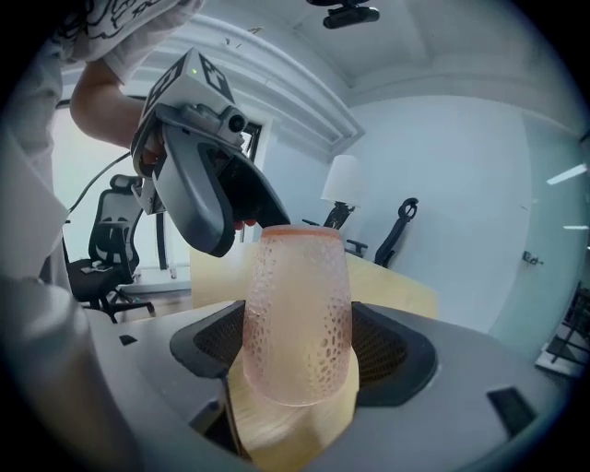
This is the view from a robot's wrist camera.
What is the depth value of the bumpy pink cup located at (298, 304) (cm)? It's about 6 centimetres away.
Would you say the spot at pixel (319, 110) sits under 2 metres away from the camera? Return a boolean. True
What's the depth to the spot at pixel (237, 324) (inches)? Roughly 3 inches.
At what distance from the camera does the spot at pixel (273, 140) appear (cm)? It's about 129 centimetres away.
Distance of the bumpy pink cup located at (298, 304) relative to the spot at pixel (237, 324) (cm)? approx 4 centimetres
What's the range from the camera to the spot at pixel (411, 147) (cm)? About 105 centimetres from the camera.
